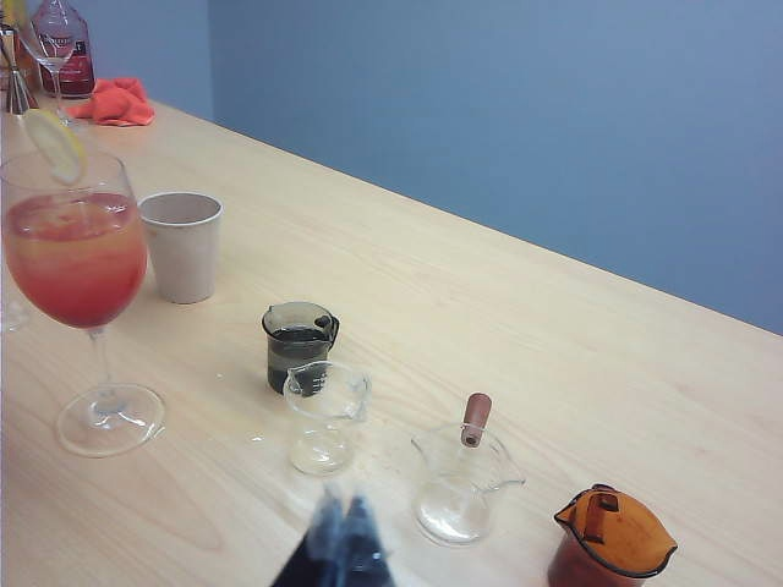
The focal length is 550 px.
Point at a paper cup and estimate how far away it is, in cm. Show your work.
Location: (181, 243)
Edge pixels: (177, 191), (201, 300)
Size in the image = √((201 - 177)² + (300 - 191)²) = 112 px
Actual size ≈ 11.2 cm
Depth = focal length × actual size / size in the image = 550 × 11.2 / 112 = 55.0 cm
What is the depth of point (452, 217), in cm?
82.7
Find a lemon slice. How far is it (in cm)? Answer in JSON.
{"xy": [54, 144], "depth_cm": 33.5}
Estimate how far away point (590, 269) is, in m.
0.742
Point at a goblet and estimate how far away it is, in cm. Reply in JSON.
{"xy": [75, 264], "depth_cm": 31.8}
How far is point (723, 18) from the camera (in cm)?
113.5
